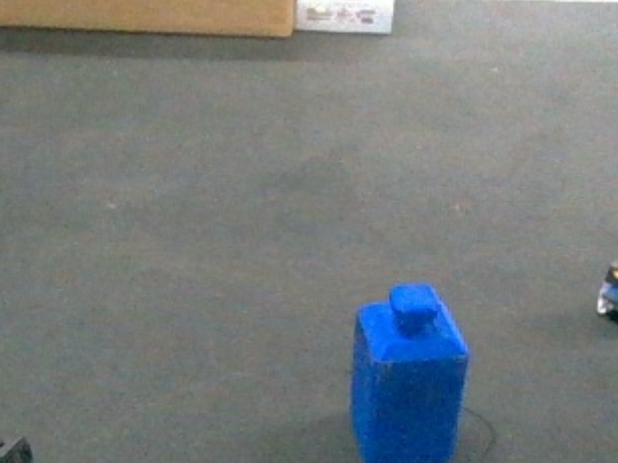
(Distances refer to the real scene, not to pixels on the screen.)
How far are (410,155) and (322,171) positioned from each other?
97 millimetres

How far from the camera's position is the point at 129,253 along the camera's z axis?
59.5 centimetres

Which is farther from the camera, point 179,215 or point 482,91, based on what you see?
point 482,91

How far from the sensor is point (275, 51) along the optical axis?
1094mm

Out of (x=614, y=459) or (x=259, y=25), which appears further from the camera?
(x=259, y=25)

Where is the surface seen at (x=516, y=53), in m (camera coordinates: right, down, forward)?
(0.282, -0.242, 1.126)

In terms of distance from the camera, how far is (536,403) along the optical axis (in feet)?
1.476

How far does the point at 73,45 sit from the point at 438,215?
2.119 ft

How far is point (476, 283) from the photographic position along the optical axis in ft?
1.859

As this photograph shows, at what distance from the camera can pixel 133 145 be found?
0.789 metres

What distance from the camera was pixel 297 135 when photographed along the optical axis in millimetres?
823

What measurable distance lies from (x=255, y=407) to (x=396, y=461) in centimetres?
8.7

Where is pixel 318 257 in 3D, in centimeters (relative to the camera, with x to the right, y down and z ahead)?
(0.6, 2.0, 59.7)

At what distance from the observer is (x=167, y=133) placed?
32.25 inches

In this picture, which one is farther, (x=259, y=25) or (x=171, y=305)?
(x=259, y=25)

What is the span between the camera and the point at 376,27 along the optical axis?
1193 mm

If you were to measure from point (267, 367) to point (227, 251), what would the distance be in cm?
14.7

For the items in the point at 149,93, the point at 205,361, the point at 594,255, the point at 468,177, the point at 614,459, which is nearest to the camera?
the point at 614,459

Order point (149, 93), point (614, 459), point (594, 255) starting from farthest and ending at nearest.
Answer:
point (149, 93) > point (594, 255) > point (614, 459)

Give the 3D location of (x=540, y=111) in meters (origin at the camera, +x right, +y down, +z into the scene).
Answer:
(0.258, -0.133, 0.919)

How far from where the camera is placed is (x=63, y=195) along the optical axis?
684mm

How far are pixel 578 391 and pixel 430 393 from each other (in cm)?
12.8

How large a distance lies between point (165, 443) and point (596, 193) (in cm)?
46.9
